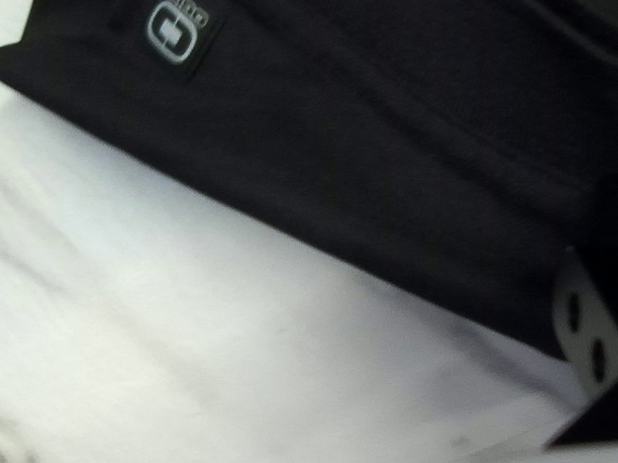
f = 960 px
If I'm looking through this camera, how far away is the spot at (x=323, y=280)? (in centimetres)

~29.2 centimetres.

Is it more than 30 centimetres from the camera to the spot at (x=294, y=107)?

No.

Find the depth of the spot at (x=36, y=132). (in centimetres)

~28.7 centimetres.

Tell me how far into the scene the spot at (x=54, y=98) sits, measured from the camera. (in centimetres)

~26.4 centimetres.

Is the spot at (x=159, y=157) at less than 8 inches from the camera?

No.

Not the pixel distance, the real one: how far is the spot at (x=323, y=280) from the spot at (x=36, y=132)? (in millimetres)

~98 millimetres.

